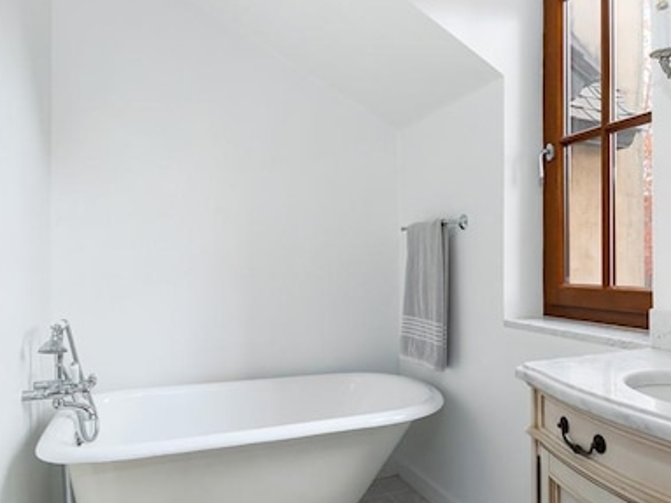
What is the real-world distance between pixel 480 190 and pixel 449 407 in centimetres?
100

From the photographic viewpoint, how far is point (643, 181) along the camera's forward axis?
1.69m

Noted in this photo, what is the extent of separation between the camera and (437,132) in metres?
2.46

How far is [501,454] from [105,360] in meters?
1.74

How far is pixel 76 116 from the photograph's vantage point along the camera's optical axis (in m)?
2.48

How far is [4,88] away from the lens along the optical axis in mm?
1706

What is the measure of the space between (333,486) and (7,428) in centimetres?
104

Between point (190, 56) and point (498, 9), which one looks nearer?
point (498, 9)

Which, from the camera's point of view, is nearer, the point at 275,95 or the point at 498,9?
the point at 498,9

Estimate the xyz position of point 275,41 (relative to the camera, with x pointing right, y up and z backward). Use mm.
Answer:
(-269, 1024, -2614)

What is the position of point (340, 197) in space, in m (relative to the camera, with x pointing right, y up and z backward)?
(0.05, 0.29, -2.79)

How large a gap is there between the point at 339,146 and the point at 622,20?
1.48m

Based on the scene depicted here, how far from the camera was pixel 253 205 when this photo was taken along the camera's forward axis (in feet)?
8.79

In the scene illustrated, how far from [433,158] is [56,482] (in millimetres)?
2155

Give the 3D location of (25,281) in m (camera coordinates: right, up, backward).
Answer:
(-1.01, -0.10, -1.95)

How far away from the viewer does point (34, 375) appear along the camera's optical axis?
2093 mm

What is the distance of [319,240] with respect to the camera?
9.05 ft

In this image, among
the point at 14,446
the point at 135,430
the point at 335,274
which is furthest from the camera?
the point at 335,274

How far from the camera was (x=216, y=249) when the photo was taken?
2.63 m

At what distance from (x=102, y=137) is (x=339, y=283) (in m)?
1.26

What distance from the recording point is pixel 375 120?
284 centimetres

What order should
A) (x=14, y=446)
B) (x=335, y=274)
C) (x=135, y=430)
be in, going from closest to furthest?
(x=14, y=446), (x=135, y=430), (x=335, y=274)

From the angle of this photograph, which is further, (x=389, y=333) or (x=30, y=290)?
(x=389, y=333)
